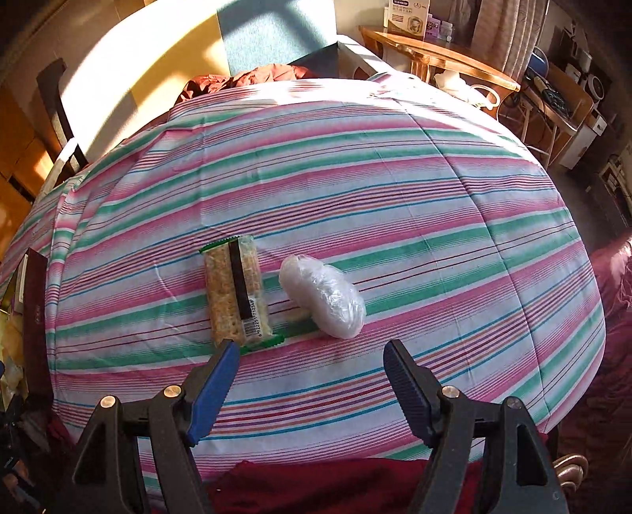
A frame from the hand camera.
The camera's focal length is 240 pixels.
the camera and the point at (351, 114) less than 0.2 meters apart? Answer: No
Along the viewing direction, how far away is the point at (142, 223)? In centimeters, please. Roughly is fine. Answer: 26
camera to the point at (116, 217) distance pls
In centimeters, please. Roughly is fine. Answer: 26
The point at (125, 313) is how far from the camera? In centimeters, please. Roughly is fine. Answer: 21
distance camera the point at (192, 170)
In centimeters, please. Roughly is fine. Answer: 28
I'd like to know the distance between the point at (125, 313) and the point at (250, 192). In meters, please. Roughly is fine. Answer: 0.20
